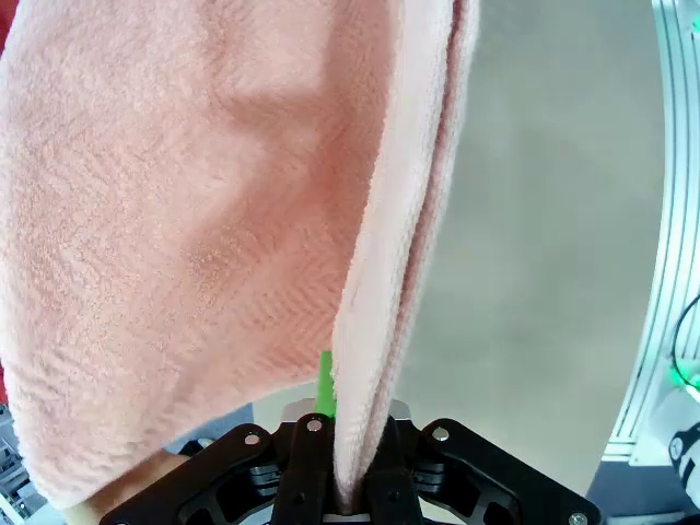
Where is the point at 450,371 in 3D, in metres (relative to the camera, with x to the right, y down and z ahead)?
(0.142, 0.145, 0.537)

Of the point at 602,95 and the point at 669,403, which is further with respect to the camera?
the point at 669,403

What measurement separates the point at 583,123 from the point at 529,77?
8.9cm

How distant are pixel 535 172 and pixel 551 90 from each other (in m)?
0.110

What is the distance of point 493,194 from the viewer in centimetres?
47.1

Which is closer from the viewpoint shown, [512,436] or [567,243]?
[567,243]

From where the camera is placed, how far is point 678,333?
20.84 inches

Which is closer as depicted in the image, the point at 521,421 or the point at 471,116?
the point at 471,116

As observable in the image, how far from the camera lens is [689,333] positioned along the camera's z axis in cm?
52.1

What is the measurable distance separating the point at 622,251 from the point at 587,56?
0.255m

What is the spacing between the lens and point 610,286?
442 mm

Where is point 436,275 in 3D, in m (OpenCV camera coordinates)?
(0.116, 0.008, 0.515)

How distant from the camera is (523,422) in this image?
20.37 inches

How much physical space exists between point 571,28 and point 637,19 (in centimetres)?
10.7

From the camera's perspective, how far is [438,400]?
0.552m

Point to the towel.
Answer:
[197, 220]

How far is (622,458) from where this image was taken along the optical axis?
23.89 inches

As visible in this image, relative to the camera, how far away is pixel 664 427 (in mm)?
518
